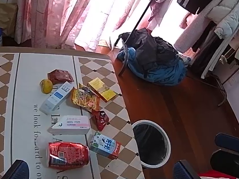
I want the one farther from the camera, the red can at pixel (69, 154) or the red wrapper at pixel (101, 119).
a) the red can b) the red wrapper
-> b
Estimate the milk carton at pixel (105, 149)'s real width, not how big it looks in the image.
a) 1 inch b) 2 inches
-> b
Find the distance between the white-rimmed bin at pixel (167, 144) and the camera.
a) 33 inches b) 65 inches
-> a
